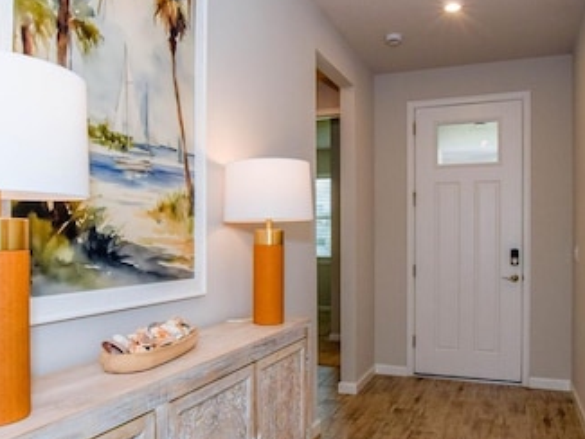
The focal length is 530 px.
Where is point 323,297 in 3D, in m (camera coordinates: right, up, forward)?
(0.41, -1.04, 6.92)

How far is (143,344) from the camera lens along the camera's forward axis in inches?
55.4

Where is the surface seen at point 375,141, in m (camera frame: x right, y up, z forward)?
(0.73, 0.68, 4.70)

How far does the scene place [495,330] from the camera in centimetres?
427

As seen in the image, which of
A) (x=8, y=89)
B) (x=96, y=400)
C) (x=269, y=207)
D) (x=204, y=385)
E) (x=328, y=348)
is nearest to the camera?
(x=8, y=89)

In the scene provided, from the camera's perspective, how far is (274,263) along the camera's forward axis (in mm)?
2114

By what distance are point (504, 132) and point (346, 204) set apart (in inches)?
56.3

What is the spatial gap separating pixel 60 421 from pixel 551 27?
3.77 metres

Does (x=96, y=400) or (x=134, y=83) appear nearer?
(x=96, y=400)

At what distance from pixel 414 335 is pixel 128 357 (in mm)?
3552

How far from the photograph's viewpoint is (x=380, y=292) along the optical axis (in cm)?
463

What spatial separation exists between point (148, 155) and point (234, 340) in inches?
26.6

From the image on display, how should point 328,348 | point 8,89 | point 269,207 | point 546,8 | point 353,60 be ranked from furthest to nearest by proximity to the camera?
point 328,348 > point 353,60 > point 546,8 > point 269,207 > point 8,89

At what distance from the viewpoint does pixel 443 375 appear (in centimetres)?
442

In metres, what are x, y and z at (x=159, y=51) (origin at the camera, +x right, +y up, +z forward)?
(-0.45, 0.57, 1.84)

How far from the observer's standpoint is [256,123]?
2.54m

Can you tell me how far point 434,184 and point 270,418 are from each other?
3099 millimetres

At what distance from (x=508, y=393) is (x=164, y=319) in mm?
3163

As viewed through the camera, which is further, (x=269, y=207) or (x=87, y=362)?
(x=269, y=207)

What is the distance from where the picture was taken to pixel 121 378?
51.3 inches

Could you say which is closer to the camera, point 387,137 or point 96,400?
point 96,400

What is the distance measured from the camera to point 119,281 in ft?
5.33

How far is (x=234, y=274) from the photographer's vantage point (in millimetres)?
2324
